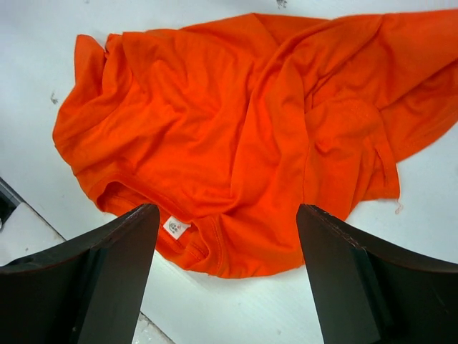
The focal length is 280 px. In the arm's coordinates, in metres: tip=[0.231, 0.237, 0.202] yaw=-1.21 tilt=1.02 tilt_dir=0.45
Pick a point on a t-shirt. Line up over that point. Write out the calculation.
T-shirt: at (230, 122)
Where the gripper would land: (253, 213)
Error right in the picture: about -0.025 m
Error up in the picture: about 0.109 m
Picture right, in the arm's axes = (cos(yaw), sin(yaw)) = (cos(-1.21), sin(-1.21)) = (0.353, -0.936)
Picture up, in the arm's axes = (-sin(yaw), cos(yaw)) = (0.936, 0.353)
Move = error right * picture right + error up * picture up = -0.025 * (0.353, -0.936) + 0.109 * (0.936, 0.353) = (0.093, 0.062) m
Target = tip + move = (0.231, 0.237) + (0.093, 0.062) = (0.324, 0.299) m
Length of the move = sqrt(0.093^2 + 0.062^2) = 0.112 m
Already lined up (within 0.02 m)? 0.112 >= 0.02, so no
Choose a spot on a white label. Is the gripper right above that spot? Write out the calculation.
White label: at (174, 226)
Where the gripper would land: (253, 213)
Error right in the picture: about -0.102 m
Error up in the picture: about -0.016 m
Picture right, in the arm's axes = (cos(yaw), sin(yaw)) = (cos(-1.21), sin(-1.21)) = (0.353, -0.936)
Picture up, in the arm's axes = (-sin(yaw), cos(yaw)) = (0.936, 0.353)
Move = error right * picture right + error up * picture up = -0.102 * (0.353, -0.936) + (-0.016) * (0.936, 0.353) = (-0.051, 0.090) m
Target = tip + move = (0.231, 0.237) + (-0.051, 0.090) = (0.180, 0.327) m
Length of the move = sqrt((-0.051)^2 + 0.090^2) = 0.103 m
Lined up (within 0.02 m)? 0.103 >= 0.02, so no
